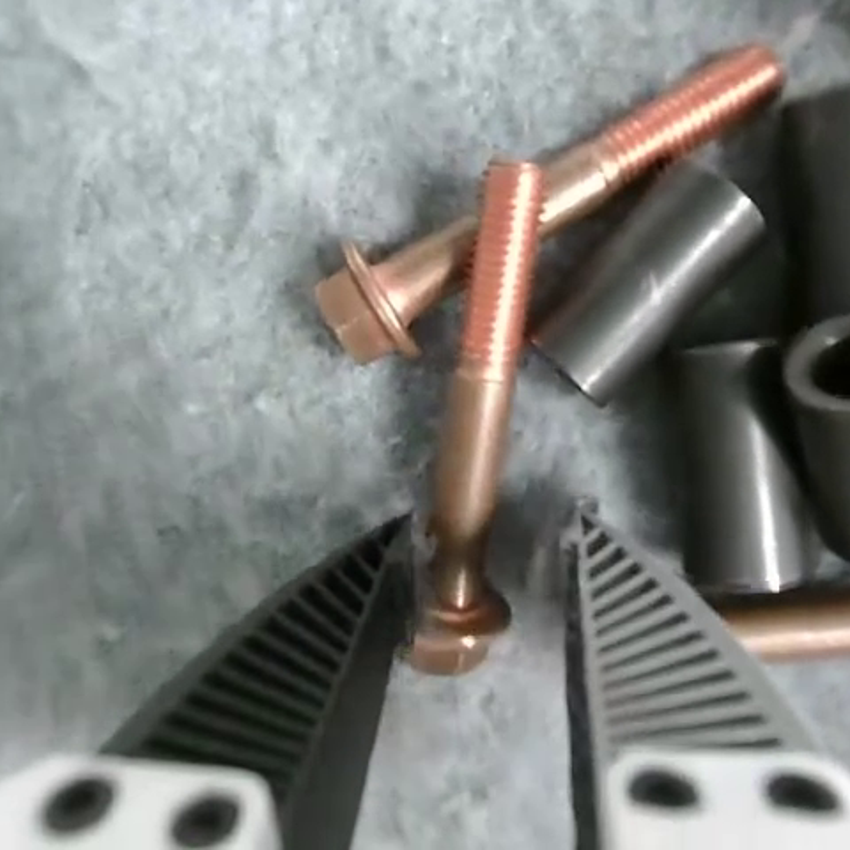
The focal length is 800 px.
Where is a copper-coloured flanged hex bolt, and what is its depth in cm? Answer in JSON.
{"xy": [464, 611], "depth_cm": 11.9}
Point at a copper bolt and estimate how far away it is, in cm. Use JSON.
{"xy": [799, 624], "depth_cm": 11.6}
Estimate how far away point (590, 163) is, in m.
0.115
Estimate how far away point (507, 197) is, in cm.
10.7
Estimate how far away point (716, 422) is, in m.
0.110
